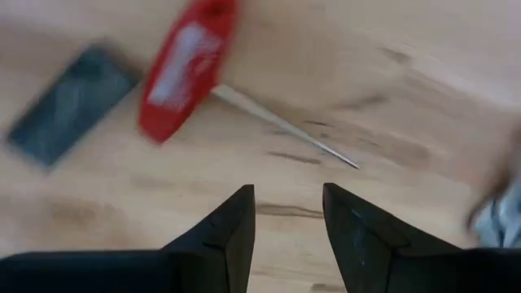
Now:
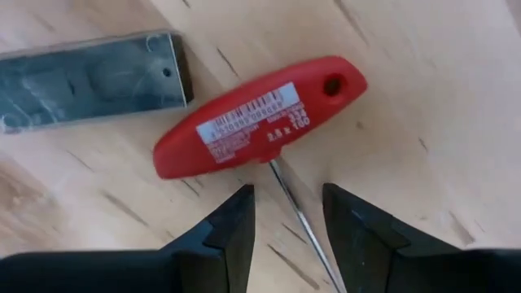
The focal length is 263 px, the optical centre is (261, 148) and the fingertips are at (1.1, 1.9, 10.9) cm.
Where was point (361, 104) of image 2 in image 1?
[254, 5]
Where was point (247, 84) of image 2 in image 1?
[165, 45]
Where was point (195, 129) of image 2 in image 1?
[147, 102]
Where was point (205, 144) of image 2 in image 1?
[161, 106]
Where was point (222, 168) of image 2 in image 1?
[188, 113]
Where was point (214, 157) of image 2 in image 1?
[173, 111]
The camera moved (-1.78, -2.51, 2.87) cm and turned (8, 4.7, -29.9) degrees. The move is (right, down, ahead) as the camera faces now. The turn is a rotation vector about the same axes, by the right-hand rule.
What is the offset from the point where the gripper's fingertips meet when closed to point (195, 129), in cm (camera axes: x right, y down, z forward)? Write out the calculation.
Same point in image 1: (147, 102)
Lens distortion: small
With the camera's turn undone = (147, 102) rotated by (-8, -4.7, 29.9) degrees = (155, 80)
Disparity in y = 80 − 129 = -49 px
Pixels from centre = 80 − 148 = -68 px
Depth = (focal length × move down − pixels from centre × move ahead) / disparity = (263 × (-2.51) − (-68) × 2.87) / (-49) = (-660.13 − (-195.16)) / (-49) = -464.97 / (-49) = 9.5 cm
Right of the camera = (x − centre x) × depth / focal length = (195 − 261) × 9.5 / 263 = -2.4 cm
Down from the camera = (y − centre y) × depth / focal length = (129 − 148) × 9.5 / 263 = -0.7 cm
From the fingertips = (right, down, depth) − fingertips = (-2.4, -0.7, 9.5) − (1.1, 1.9, 10.9) = (-3.5, -2.6, -1.4) cm
Between the fingers? no
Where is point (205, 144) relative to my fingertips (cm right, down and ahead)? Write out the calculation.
Same point in image 1: (161, 106)
Lens distortion: small
With the camera's turn undone = (161, 106) rotated by (-8, -4.7, 29.9) degrees = (165, 91)
Disparity in y = 91 − 144 = -53 px
Pixels from centre = 91 − 148 = -57 px
Depth = (focal length × move down − pixels from centre × move ahead) / disparity = (263 × (-2.51) − (-57) × 2.87) / (-53) = (-660.13 − (-163.59)) / (-53) = -496.54 / (-53) = 9.4 cm
Right of the camera = (x − centre x) × depth / focal length = (205 − 261) × 9.4 / 263 = -2.0 cm
Down from the camera = (y − centre y) × depth / focal length = (144 − 148) × 9.4 / 263 = -0.1 cm
From the fingertips = (right, down, depth) − fingertips = (-2.0, -0.1, 9.4) − (1.1, 1.9, 10.9) = (-3.1, -2.0, -1.5) cm
Between the fingers? no
